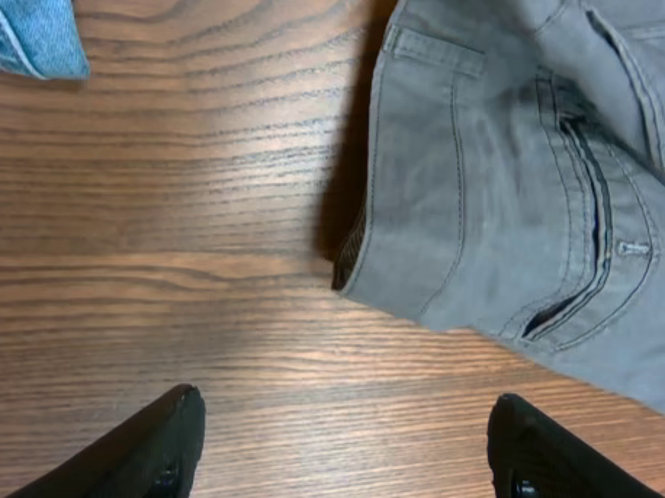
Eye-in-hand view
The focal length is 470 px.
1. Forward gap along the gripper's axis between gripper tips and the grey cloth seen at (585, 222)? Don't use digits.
Thirteen centimetres.
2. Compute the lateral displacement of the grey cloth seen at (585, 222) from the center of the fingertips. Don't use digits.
Right by eleven centimetres.
